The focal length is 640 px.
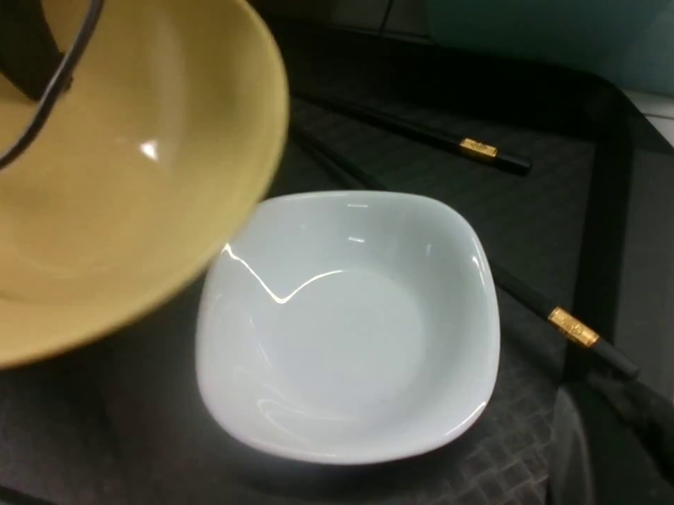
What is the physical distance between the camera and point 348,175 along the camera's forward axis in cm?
36.1

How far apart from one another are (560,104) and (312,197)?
0.173 metres

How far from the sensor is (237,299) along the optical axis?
0.291 metres

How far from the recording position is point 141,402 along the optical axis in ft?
0.964

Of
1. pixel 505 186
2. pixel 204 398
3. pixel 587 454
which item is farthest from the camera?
pixel 505 186

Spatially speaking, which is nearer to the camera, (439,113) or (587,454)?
(587,454)

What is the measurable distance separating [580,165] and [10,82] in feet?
0.959

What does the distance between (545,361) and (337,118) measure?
188 millimetres

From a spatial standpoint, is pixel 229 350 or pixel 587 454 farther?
pixel 229 350

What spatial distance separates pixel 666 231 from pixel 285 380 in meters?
0.191

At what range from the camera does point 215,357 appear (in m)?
0.269

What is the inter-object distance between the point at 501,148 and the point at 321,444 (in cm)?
20.6

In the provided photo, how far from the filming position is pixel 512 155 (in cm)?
35.8

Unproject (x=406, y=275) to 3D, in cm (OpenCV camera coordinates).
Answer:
(3.4, 1.1, 30.8)

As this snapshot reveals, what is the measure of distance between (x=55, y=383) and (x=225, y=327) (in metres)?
0.088

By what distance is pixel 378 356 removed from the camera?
11.56 inches

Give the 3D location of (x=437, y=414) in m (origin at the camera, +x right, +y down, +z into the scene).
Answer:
(0.040, 0.065, 0.253)

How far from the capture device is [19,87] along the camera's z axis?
11.73 inches

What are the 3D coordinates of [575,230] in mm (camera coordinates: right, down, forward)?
(127, -12, 334)

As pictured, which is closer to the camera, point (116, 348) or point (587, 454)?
point (587, 454)

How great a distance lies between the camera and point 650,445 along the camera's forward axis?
0.293ft

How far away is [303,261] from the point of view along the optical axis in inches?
12.31

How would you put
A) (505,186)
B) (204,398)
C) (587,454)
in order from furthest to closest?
1. (505,186)
2. (204,398)
3. (587,454)
